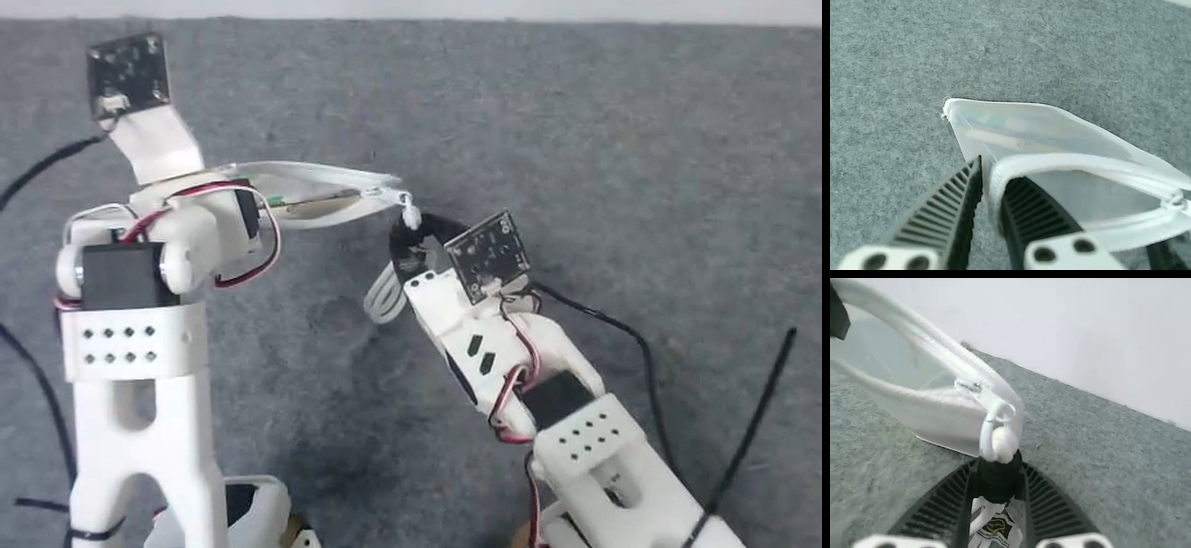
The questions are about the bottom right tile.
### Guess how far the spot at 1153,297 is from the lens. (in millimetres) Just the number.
320

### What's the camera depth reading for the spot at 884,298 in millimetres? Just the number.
117

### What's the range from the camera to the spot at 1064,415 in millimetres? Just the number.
394

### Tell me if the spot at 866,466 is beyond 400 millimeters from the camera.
nope

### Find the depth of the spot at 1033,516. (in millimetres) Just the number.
90

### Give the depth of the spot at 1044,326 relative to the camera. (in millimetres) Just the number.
435

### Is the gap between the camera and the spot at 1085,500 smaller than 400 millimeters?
yep

